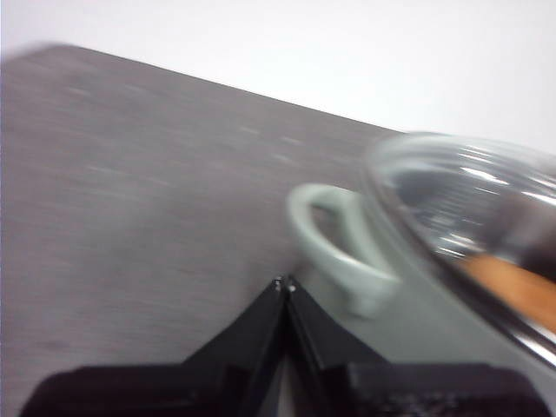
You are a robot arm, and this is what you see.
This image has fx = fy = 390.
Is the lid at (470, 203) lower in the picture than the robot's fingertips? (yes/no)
no

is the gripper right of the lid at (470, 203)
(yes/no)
no

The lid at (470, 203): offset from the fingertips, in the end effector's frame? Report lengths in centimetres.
right: 14.3, down: 3.1, forward: 17.2

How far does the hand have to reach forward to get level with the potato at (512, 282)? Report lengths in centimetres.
14.5

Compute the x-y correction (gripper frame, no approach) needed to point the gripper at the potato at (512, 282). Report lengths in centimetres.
right: 17.1, down: 8.4

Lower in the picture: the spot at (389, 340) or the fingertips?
the spot at (389, 340)

